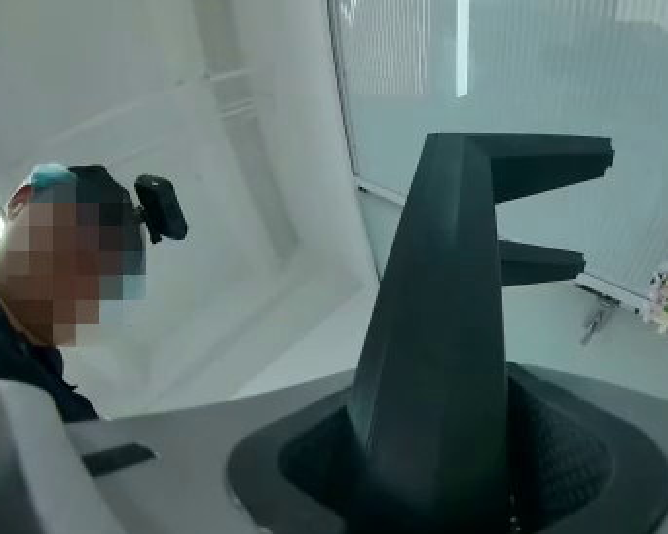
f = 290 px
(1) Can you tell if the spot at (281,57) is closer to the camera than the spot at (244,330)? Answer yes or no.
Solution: Yes
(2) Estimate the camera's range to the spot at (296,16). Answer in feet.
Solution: ~3.9 ft
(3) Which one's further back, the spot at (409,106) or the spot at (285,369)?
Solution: The spot at (285,369)
